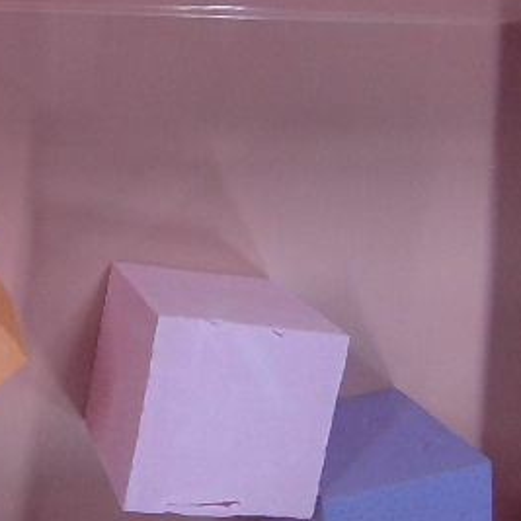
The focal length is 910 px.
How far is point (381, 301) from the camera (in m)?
0.35
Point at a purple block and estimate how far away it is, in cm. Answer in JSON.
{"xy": [217, 369], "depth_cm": 27.1}
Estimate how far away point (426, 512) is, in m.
0.30
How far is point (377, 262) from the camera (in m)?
0.35
